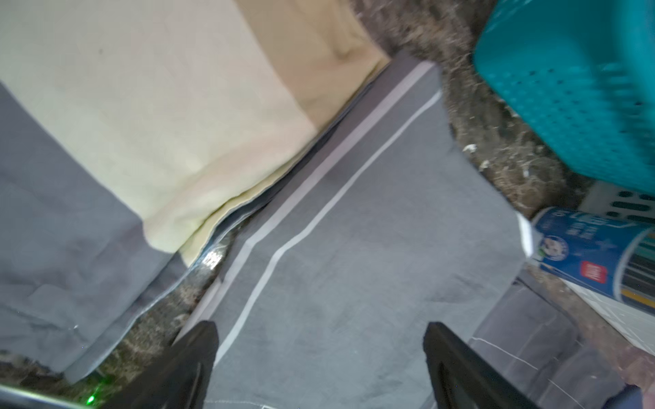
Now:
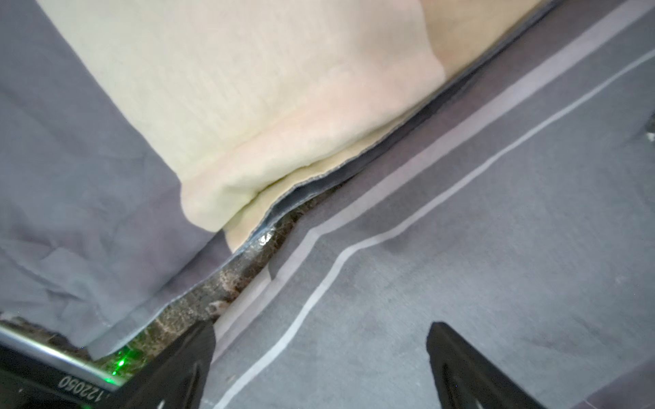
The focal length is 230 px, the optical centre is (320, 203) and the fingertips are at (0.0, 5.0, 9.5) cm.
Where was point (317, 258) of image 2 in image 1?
[255, 261]
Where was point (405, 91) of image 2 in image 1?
[294, 141]
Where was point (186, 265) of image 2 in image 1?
[151, 283]
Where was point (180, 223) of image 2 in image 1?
[145, 249]
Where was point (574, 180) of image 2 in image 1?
[420, 183]
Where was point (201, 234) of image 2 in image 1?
[161, 255]
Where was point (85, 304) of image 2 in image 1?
[63, 332]
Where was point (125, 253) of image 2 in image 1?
[99, 281]
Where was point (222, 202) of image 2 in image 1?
[176, 229]
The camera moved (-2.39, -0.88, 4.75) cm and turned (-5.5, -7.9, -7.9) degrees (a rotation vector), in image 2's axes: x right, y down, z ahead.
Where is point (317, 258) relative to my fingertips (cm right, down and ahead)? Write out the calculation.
In image 1: (255, 261)
Lens distortion: small
With the camera's turn undone = (255, 261) rotated by (5.5, 7.9, 7.9) degrees = (283, 230)
Parallax in x = 283 - 317 = -34 px
Pixels from centre = 283 - 320 = -37 px
Depth = (focal length * move right - pixels from centre * move ahead) / parallax = (230 * (-2.39) - (-37) * 4.75) / (-34) = (-549.7 - (-175.75)) / (-34) = -373.95 / (-34) = 11.0 cm
Right of the camera = (x - centre x) * depth / focal length = (317 - 320) * 11.0 / 230 = -0.1 cm
Down from the camera = (y - centre y) * depth / focal length = (258 - 203) * 11.0 / 230 = 2.6 cm
From the fingertips = (right, down, depth) - fingertips = (-0.1, 2.6, 11.0) - (0.0, 5.0, 9.5) = (-0.1, -2.4, 1.5) cm
Would closing now pinch that exact spot? no
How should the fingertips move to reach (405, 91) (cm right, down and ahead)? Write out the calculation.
In image 1: (294, 141)
Lens distortion: small
With the camera's turn undone = (294, 141) rotated by (5.5, 7.9, 7.9) degrees = (336, 116)
Parallax in x = 336 - 405 = -69 px
Pixels from centre = 336 - 320 = 16 px
Depth = (focal length * move right - pixels from centre * move ahead) / parallax = (230 * (-2.39) - 16 * 4.75) / (-69) = (-549.7 - 76) / (-69) = -625.7 / (-69) = 9.1 cm
Right of the camera ≈ 3.4 cm
Down from the camera ≈ -4.2 cm
From the fingertips = (right, down, depth) - fingertips = (3.4, -4.2, 9.1) - (0.0, 5.0, 9.5) = (3.4, -9.2, -0.4) cm
Would closing now pinch that exact spot? no
